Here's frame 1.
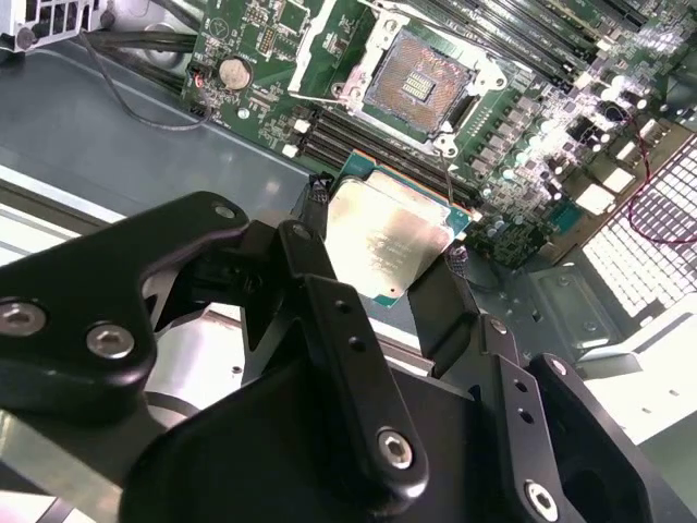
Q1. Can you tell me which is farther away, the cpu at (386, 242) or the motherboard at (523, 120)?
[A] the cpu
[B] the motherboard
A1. [B] the motherboard

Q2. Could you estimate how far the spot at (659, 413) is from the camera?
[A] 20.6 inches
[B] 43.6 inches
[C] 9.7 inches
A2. [A] 20.6 inches

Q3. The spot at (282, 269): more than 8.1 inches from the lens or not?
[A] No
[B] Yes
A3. [A] No

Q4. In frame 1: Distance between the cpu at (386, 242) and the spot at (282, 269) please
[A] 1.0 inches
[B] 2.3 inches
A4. [B] 2.3 inches

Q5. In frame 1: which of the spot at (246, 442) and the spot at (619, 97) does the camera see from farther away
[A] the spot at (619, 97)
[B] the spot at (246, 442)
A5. [A] the spot at (619, 97)

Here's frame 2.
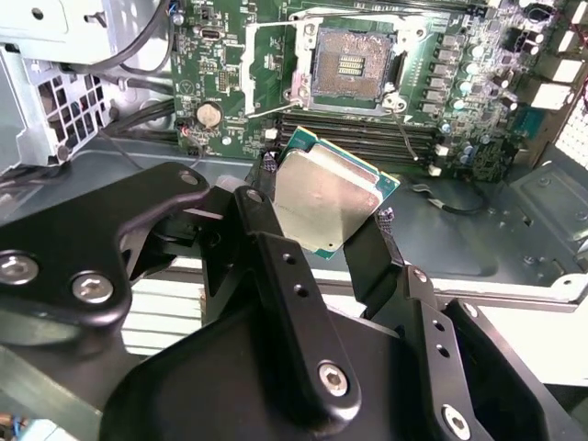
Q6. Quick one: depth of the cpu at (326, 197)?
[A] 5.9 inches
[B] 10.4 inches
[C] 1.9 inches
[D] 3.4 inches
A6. [A] 5.9 inches

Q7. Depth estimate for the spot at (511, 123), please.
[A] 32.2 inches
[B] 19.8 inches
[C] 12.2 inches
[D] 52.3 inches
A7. [C] 12.2 inches

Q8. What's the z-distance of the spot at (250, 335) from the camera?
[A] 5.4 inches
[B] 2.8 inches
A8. [B] 2.8 inches

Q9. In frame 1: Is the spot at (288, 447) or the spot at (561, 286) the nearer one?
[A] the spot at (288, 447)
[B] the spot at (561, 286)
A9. [A] the spot at (288, 447)

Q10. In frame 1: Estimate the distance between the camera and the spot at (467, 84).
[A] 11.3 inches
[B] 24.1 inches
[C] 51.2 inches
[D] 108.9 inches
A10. [A] 11.3 inches

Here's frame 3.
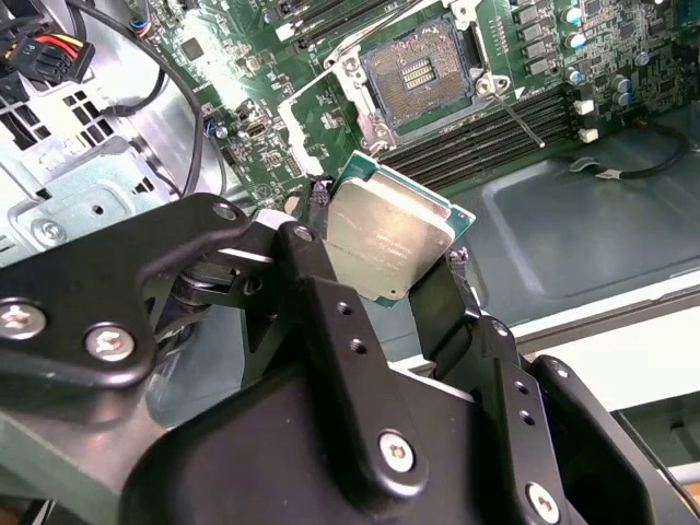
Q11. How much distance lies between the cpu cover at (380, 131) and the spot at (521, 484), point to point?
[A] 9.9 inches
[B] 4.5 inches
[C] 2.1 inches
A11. [A] 9.9 inches

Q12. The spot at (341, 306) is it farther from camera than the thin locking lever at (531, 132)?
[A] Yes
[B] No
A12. [B] No

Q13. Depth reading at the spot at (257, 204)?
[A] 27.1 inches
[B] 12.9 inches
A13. [B] 12.9 inches

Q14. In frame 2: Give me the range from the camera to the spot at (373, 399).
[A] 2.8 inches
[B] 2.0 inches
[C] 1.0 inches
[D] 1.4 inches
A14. [A] 2.8 inches

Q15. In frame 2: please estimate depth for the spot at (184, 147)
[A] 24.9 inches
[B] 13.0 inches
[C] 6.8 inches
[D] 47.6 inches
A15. [B] 13.0 inches

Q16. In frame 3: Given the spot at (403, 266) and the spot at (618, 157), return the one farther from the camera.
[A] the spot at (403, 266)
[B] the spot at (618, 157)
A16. [B] the spot at (618, 157)

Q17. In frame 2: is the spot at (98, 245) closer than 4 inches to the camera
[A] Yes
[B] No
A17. [A] Yes

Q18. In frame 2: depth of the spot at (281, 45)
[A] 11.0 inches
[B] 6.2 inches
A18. [A] 11.0 inches

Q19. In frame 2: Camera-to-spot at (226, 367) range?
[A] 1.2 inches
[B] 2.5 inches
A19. [B] 2.5 inches

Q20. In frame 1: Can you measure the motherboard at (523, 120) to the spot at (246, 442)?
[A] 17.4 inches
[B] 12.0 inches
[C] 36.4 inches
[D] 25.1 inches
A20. [B] 12.0 inches

